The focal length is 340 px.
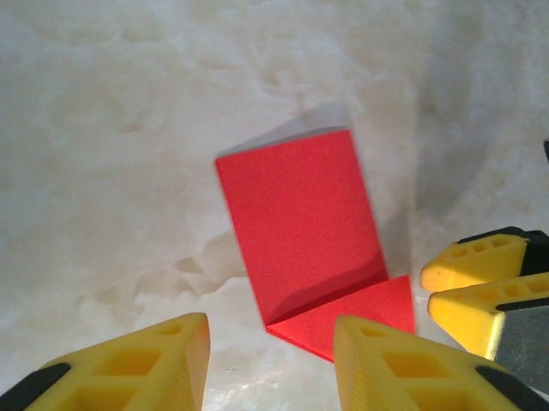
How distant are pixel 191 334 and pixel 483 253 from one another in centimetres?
19.8

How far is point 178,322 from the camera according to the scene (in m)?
0.085

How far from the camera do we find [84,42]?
5.87 inches

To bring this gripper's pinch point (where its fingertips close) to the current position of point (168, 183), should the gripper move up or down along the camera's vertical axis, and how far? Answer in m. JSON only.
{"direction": "up", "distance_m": 0.046}

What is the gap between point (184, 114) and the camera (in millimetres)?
170

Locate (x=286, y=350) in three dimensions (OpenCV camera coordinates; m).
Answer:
(0.010, 0.079, 0.188)

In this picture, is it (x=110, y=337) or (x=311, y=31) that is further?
(x=311, y=31)

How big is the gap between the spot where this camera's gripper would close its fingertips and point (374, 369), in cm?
3.6

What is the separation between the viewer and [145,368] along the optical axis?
0.241 feet

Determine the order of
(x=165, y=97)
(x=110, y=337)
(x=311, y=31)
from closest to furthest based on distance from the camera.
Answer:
1. (x=110, y=337)
2. (x=165, y=97)
3. (x=311, y=31)

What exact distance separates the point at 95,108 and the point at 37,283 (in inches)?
3.07

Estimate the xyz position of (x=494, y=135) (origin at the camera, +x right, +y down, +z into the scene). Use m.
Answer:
(0.219, -0.070, 0.323)

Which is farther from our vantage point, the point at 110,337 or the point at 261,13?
the point at 261,13

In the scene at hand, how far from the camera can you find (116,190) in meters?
0.151

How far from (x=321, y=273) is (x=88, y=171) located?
0.447 ft

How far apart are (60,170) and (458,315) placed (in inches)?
8.05

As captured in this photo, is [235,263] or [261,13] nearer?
[235,263]

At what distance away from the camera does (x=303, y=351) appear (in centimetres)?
19.3

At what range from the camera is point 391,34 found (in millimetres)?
257

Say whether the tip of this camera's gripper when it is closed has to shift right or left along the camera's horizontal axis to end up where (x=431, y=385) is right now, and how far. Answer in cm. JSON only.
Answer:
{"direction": "right", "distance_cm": 2.8}

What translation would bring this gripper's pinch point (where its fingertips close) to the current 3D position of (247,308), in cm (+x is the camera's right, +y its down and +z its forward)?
(-1.2, 1.9, 8.4)

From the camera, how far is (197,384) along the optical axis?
83mm

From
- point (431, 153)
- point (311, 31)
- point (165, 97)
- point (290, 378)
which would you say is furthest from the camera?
point (431, 153)

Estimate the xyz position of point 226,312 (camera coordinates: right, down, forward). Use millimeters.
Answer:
(-22, 53, 172)

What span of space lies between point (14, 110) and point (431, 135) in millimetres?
272

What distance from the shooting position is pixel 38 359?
131mm
